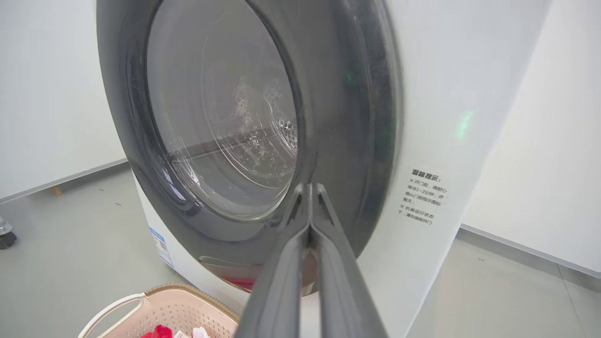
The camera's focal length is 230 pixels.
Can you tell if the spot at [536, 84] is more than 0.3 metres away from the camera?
Yes.

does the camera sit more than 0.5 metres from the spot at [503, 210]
Yes.

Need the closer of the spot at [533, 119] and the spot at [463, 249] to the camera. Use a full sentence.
In the depth comparison of the spot at [533, 119] and the spot at [463, 249], the closer one is the spot at [533, 119].

